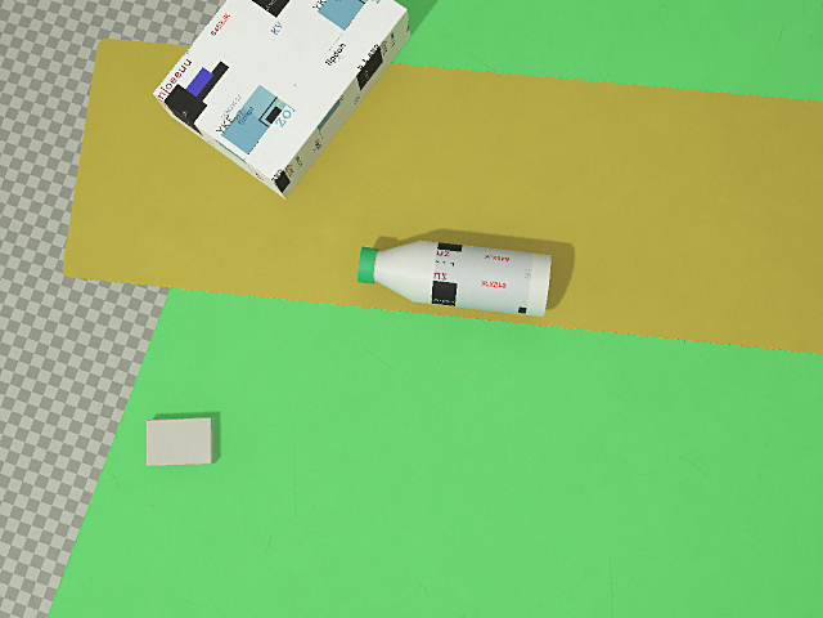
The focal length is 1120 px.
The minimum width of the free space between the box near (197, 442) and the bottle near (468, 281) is 166 millimeters.
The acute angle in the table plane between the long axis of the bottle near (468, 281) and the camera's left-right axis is 7 degrees.
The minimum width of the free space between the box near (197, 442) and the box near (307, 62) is 197 millimeters.
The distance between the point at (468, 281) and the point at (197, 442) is 262 millimeters.
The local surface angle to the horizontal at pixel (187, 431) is 0 degrees.
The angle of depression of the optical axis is 81 degrees.
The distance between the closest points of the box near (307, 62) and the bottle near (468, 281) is 85 millimeters.
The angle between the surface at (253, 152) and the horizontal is 0 degrees.
